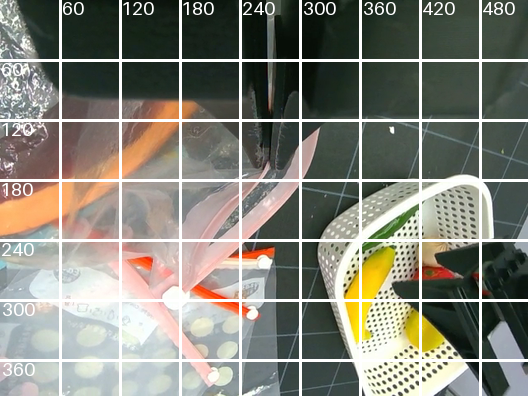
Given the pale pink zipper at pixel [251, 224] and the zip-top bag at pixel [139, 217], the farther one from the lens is the zip-top bag.
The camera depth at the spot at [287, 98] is 7cm.
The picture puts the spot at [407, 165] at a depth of 45cm.
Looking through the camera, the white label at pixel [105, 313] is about 35cm away.
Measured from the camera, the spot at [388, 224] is 43cm away.
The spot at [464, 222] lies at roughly 45cm from the camera.
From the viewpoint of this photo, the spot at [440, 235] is 50cm away.
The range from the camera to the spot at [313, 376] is 51cm.
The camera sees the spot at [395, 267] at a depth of 49cm.
